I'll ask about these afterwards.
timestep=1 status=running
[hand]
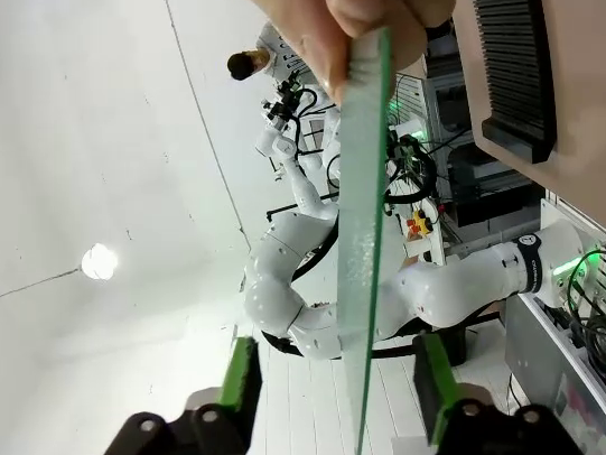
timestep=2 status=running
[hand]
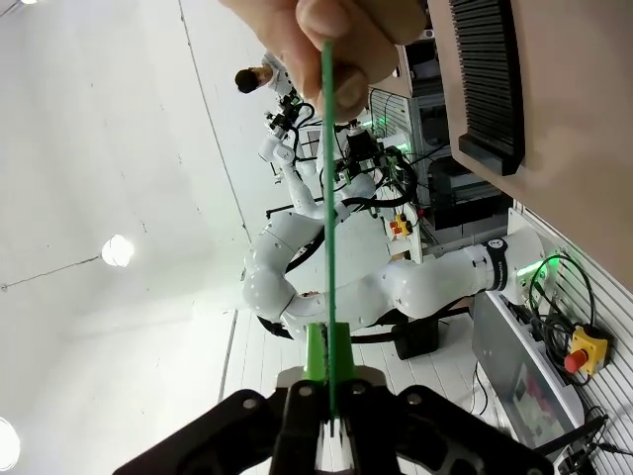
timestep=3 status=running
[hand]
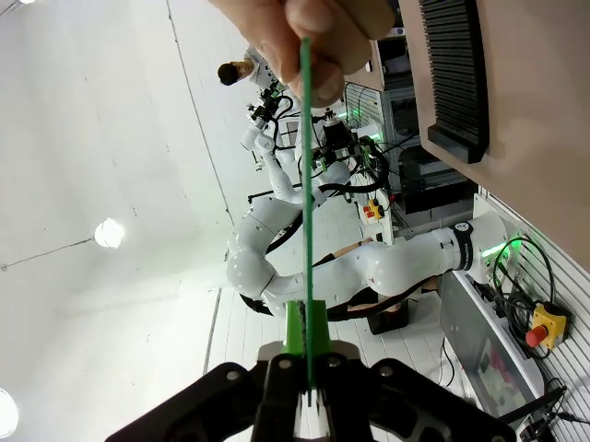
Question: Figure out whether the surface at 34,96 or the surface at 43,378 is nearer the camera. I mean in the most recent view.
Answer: the surface at 43,378

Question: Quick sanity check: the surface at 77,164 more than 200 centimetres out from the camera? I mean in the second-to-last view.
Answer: yes

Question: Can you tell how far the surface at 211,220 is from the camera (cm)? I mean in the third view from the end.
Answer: 547 centimetres

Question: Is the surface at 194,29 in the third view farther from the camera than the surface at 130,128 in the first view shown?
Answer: no

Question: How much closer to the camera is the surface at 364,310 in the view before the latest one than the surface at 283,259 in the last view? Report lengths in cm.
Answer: 377 centimetres

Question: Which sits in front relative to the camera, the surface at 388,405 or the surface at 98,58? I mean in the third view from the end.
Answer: the surface at 388,405

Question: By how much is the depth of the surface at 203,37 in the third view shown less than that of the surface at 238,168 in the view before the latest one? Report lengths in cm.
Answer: 94 centimetres

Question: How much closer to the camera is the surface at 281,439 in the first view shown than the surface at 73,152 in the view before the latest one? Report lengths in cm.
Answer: 153 centimetres

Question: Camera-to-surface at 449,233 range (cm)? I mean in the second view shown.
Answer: 240 centimetres

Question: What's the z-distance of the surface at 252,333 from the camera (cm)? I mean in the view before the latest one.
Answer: 385 centimetres

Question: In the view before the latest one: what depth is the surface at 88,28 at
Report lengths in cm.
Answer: 356 centimetres

